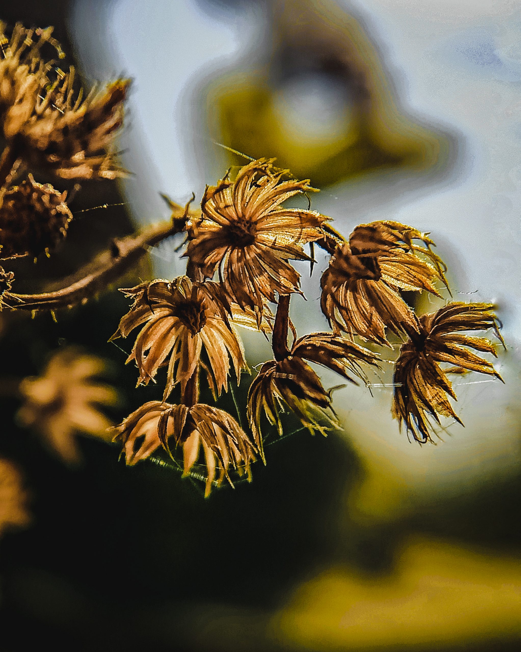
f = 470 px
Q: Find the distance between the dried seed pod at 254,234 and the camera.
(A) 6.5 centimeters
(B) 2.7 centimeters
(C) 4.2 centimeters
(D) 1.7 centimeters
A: C
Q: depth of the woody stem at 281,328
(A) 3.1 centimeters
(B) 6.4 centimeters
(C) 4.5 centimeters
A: C
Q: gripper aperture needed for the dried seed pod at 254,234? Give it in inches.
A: 0.5 inches
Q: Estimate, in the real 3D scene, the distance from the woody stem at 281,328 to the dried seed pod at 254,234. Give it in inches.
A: 0.4 inches
